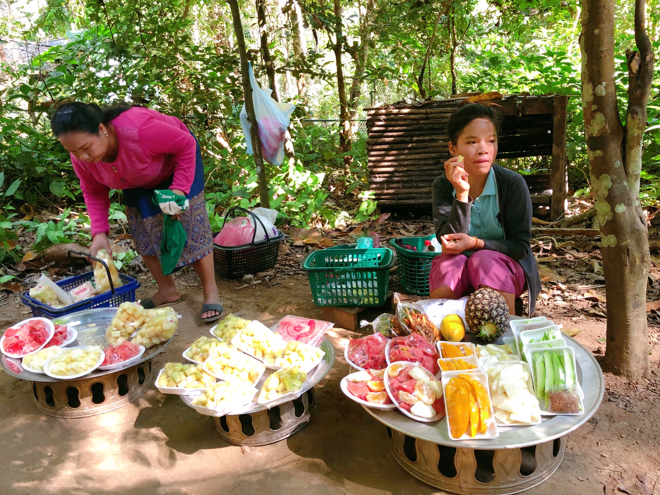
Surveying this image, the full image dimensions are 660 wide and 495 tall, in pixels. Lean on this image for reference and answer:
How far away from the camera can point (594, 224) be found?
5.07 m

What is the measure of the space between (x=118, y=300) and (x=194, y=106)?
3855 mm

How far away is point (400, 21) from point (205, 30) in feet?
23.7

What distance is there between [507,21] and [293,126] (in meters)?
4.73

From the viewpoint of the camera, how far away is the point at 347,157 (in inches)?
312

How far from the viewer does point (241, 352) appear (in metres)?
2.56

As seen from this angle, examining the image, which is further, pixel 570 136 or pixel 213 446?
pixel 570 136

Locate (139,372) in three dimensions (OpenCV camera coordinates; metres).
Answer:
(-1.23, 0.80, 2.92)

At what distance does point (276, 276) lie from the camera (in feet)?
15.8

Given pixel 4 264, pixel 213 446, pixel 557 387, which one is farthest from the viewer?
pixel 4 264

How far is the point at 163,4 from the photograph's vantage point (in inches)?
228

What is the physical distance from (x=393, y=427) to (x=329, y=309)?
1.88 meters

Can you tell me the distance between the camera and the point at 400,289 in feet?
13.9

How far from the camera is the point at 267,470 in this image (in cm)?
219

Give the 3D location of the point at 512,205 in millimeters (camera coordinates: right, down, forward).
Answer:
(1136, -265, 2836)

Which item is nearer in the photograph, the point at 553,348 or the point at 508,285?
the point at 553,348

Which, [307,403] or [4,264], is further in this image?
[4,264]

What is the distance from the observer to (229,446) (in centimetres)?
237

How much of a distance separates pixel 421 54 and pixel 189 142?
679 centimetres

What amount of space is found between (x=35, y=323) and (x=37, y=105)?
4.41 m

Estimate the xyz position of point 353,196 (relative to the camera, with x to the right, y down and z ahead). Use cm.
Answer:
(38, -82, 734)

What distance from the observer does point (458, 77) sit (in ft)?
33.6

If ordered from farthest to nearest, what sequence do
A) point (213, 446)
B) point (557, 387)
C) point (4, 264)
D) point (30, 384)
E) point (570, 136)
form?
point (570, 136) > point (4, 264) > point (30, 384) > point (213, 446) > point (557, 387)
